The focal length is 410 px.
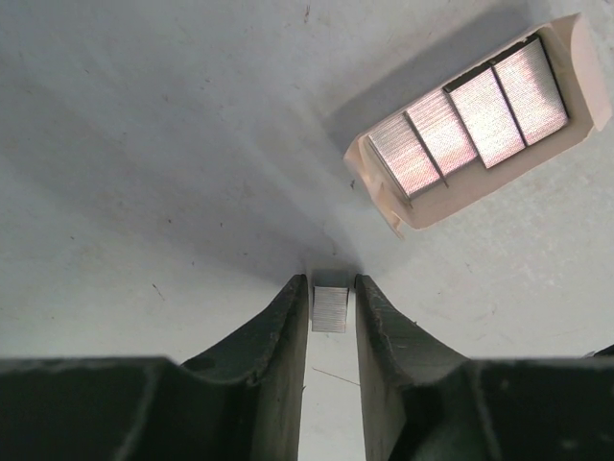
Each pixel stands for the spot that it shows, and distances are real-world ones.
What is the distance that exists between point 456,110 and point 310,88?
4.1 centimetres

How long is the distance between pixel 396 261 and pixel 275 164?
55mm

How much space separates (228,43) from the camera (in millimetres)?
112

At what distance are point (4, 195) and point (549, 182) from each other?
0.177 m

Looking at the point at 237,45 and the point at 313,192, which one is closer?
the point at 237,45

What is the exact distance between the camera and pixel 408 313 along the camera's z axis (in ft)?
0.518

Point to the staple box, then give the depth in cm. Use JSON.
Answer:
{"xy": [478, 121], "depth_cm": 11.1}

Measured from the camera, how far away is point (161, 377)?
0.034 metres

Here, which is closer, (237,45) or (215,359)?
(215,359)

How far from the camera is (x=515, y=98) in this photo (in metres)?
0.107

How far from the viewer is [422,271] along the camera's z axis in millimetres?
147

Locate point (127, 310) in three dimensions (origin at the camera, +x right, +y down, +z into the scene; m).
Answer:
(-0.069, 0.031, 0.164)

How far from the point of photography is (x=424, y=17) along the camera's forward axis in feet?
0.345

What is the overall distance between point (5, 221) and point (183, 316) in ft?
0.223

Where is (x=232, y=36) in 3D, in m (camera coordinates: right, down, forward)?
(-0.020, -0.051, 0.111)

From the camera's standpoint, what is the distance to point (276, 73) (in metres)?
0.115

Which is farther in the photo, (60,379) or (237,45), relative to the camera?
(237,45)

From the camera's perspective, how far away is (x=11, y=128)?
12.8 centimetres
